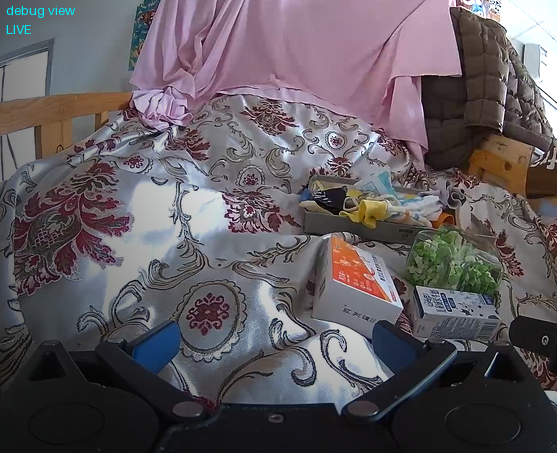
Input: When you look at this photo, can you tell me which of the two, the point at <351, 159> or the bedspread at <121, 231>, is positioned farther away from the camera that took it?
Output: The point at <351, 159>.
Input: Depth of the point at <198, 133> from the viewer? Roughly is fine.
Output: Approx. 0.72 meters.
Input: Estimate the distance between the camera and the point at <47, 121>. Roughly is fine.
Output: Approx. 0.42 meters.
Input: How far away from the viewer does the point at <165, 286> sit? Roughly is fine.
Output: Approx. 0.27 meters.
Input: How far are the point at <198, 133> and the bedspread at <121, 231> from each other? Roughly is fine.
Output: Approx. 0.52 meters.
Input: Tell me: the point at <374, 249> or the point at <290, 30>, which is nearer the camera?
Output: The point at <374, 249>.
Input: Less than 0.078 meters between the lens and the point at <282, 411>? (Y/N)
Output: Y.
